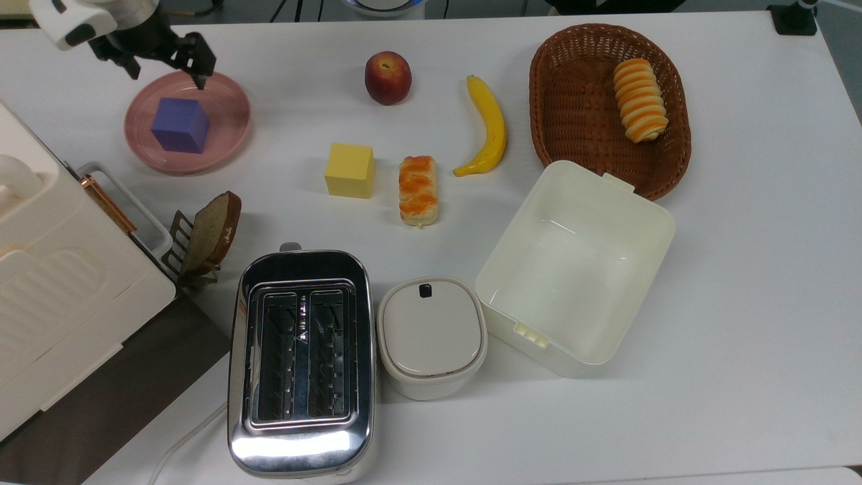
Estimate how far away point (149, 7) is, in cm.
65.9
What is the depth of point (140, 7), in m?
0.648
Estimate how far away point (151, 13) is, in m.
0.683
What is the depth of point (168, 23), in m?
0.724
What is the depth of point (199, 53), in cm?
74.8
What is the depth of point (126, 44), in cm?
69.6
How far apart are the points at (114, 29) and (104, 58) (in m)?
0.129
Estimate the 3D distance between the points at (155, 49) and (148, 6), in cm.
9.5
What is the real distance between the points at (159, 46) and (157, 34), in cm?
3.6
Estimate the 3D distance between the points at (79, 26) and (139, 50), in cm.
8.3
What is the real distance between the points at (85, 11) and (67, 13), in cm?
1.9
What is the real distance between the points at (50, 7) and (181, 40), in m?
0.145
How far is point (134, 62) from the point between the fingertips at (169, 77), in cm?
4.6
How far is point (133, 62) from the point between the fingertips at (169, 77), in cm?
4.7
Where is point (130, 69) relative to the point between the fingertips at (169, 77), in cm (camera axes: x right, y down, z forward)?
-4.1, -0.5, -2.5
